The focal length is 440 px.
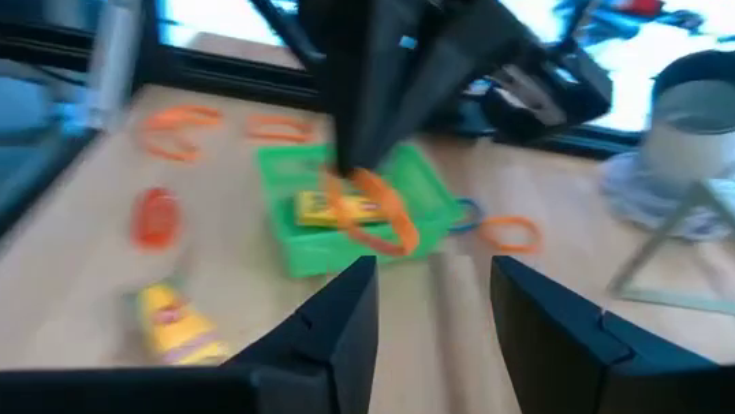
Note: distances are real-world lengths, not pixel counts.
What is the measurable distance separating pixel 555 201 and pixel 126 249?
0.440 m

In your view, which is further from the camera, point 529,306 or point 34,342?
point 34,342

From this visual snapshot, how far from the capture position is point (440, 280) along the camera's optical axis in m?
0.384

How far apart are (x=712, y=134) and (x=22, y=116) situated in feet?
6.619

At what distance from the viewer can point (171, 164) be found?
43.9cm

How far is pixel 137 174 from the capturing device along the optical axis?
42.0cm

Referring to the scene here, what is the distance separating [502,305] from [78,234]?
14.35 inches

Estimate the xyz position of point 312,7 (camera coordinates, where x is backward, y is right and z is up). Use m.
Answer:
(-0.163, -0.020, 0.074)

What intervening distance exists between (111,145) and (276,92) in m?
0.195

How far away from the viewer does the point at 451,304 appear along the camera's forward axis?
367 millimetres

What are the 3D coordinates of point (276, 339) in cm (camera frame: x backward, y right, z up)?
(-6.6, -1.3, -1.9)

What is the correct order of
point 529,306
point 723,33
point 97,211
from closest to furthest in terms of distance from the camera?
point 529,306 < point 97,211 < point 723,33

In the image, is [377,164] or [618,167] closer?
[377,164]

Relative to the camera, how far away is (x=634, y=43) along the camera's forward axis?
233.5 centimetres

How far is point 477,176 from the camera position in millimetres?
520

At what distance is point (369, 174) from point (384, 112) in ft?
0.065

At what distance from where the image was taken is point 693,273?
0.450m

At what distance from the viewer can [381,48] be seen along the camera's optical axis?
13.5 cm

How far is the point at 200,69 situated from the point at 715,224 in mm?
635

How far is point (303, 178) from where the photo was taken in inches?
16.33

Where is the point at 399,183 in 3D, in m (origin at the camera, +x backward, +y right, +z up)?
(-0.447, 0.034, 0.024)

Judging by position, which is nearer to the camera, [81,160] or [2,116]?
[81,160]

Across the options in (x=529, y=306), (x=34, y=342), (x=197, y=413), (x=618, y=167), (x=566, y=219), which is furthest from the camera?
(x=618, y=167)
